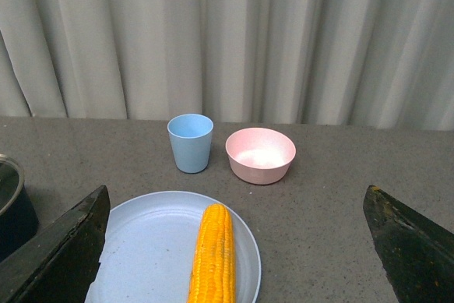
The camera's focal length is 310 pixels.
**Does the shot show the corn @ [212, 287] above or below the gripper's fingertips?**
In the shot, the corn @ [212, 287] is below the gripper's fingertips.

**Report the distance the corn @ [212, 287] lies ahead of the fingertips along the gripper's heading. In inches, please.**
Something like 4.4 inches.

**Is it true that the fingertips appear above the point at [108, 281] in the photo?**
Yes.

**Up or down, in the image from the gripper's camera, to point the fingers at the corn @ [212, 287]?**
It's down.

